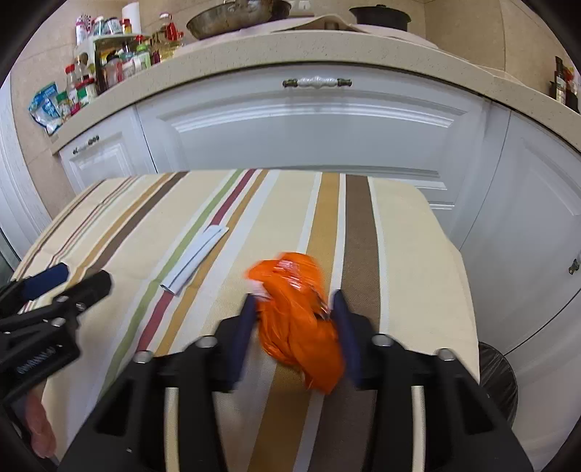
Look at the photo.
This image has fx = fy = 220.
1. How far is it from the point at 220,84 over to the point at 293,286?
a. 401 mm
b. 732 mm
a
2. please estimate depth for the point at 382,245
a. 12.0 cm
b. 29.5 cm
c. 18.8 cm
c
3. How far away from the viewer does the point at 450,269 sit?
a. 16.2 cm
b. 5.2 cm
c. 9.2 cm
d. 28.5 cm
a
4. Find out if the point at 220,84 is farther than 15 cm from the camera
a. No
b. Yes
b
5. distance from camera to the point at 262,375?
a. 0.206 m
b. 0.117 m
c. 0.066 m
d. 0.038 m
b
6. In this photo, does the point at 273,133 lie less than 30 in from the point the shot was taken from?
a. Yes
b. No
a
